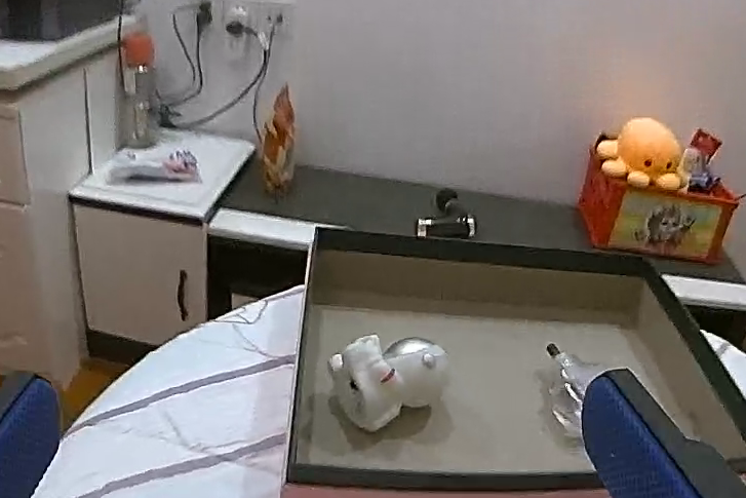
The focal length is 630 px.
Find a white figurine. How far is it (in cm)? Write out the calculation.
Location: (373, 380)
Edges: (336, 398), (443, 351)
Size in the image = √((443 − 336)² + (398 − 351)²) = 117 px
Actual size ≈ 6.9 cm
Depth = focal length × actual size ÷ size in the image = 630 × 6.9 ÷ 117 = 37.2 cm
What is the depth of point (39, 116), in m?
1.070
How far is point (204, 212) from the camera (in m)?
1.200
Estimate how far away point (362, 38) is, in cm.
138.8
